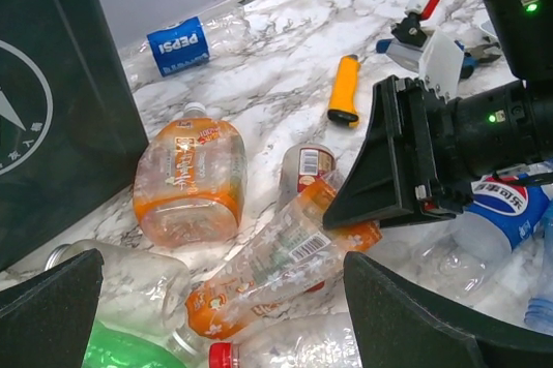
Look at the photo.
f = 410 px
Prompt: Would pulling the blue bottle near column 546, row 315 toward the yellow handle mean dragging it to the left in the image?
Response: yes

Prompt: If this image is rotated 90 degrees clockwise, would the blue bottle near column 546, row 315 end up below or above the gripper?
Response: below

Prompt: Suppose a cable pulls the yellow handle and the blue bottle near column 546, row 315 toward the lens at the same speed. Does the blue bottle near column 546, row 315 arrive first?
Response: yes

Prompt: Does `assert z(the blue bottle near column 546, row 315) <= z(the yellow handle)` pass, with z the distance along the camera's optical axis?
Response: yes

